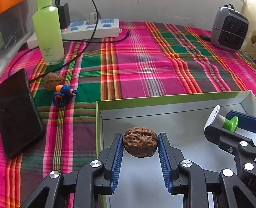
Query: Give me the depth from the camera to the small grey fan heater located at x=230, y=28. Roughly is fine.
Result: 26 cm
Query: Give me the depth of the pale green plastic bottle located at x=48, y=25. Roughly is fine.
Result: 18 cm
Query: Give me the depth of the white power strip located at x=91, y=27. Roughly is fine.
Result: 29 cm
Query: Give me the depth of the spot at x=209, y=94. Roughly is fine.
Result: 15 cm
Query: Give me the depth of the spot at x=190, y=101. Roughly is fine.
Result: 16 cm
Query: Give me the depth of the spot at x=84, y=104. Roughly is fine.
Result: 18 cm
